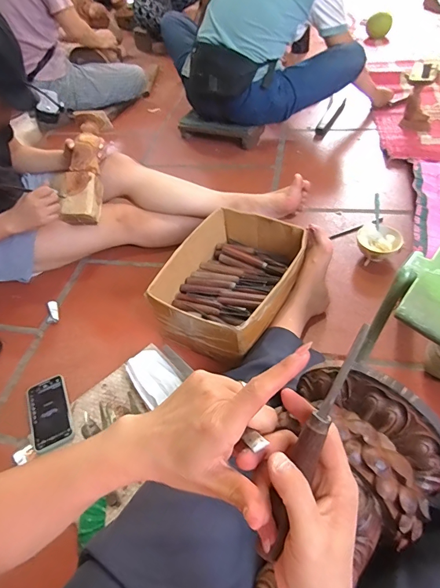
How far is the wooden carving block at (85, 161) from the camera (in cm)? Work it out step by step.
Edge pixels: (90, 111), (71, 224)
Real size ≈ 30.3 cm
Size in the image = √((90 - 71)² + (224 - 111)²) = 115 px
Focal length ≈ 380 px
Depth = focal length × real size / size in the image = 380 × 30.3 / 115 = 100.1 cm
